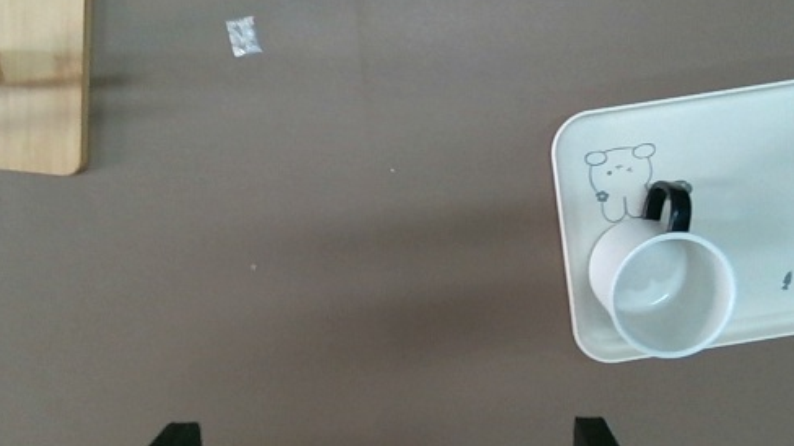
With col = int(2 * x / width), which index would the bear drawing get, column 1 or column 0?
column 1

If the gripper shifted slightly left, as seen from its camera, would its distance to the bear drawing become larger or smaller?
larger

In the picture, is moving to the cup from the centre a move away from or towards the right edge?
towards

